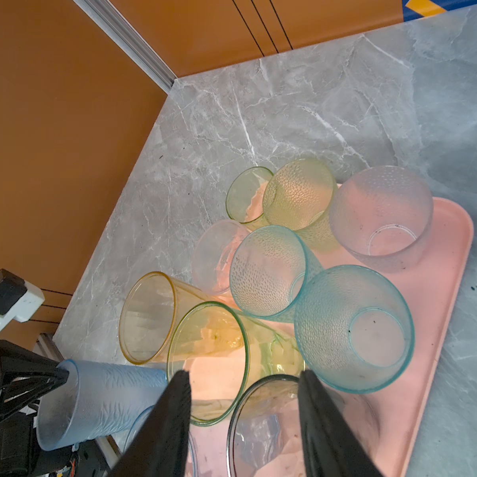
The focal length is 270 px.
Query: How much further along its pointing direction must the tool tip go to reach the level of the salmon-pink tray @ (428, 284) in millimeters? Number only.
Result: 153
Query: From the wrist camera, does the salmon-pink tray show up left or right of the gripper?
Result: right
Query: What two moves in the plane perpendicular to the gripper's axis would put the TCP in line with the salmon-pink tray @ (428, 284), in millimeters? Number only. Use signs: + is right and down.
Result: [174, 71]
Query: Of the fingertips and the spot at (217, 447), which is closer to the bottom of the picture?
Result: the spot at (217, 447)
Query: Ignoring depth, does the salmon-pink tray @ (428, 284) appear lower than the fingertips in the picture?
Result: no
